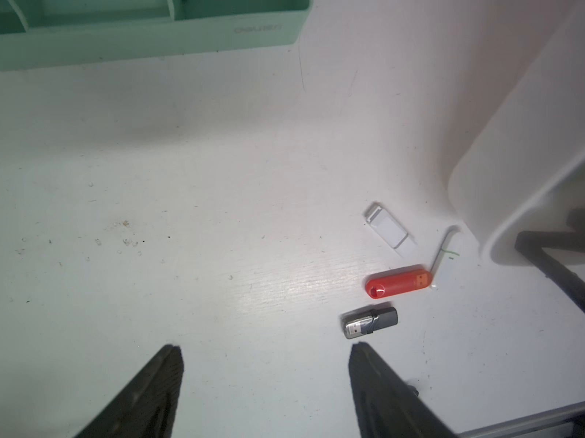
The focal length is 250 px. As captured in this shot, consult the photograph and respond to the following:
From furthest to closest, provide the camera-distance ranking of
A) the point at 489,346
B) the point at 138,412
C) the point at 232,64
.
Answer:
the point at 489,346 → the point at 232,64 → the point at 138,412

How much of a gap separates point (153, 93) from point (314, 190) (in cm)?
14.6

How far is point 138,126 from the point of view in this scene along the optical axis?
0.580 ft

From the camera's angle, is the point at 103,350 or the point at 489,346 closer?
the point at 103,350

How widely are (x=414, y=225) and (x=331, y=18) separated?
0.179m

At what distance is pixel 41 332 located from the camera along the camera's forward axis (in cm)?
19.4

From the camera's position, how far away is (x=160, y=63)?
17.1 centimetres

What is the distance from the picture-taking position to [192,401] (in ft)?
0.782

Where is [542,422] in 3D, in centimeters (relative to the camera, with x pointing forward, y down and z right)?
(34.2, 23.9, 31.1)

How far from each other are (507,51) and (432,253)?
0.564ft

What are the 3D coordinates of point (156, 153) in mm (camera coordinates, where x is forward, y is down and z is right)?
(184, -48, -108)

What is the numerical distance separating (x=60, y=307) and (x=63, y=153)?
4.85 inches

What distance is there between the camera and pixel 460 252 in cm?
25.9

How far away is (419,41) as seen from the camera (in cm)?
20.6

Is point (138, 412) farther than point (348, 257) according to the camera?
No

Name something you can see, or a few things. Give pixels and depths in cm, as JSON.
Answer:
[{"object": "white drive", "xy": [390, 229], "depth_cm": 23.4}, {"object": "dark grey drive", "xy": [370, 322], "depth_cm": 24.8}, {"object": "red drive", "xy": [397, 283], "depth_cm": 24.4}]

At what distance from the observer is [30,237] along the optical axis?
177mm

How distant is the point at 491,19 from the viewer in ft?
0.699
